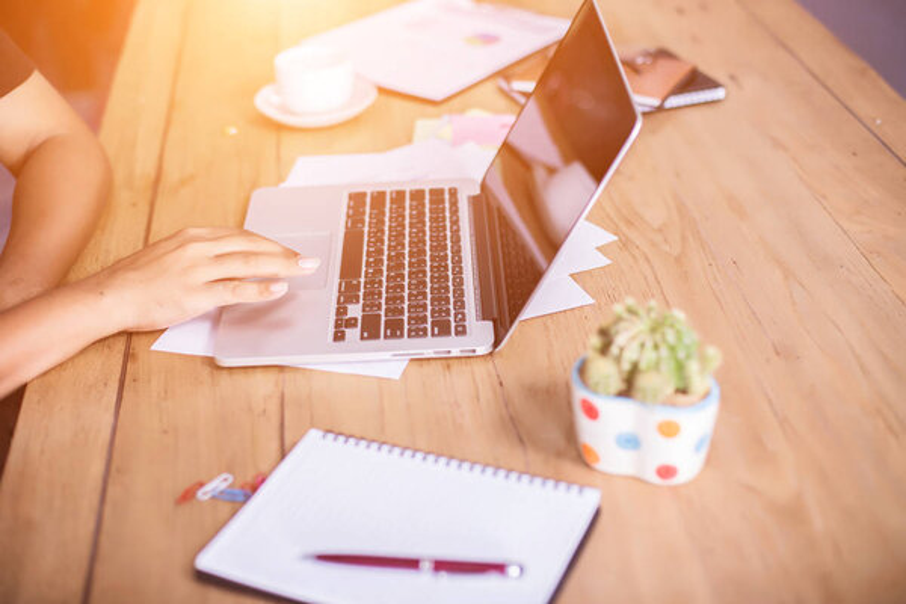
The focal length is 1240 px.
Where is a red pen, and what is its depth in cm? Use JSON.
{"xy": [425, 563], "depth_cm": 97.1}
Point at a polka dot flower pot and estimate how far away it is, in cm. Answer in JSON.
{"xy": [644, 434], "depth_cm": 100.9}
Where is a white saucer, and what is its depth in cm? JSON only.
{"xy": [316, 118], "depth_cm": 160.1}
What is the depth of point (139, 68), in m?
1.822
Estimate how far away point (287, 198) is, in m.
1.437
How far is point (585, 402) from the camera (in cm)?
102.0
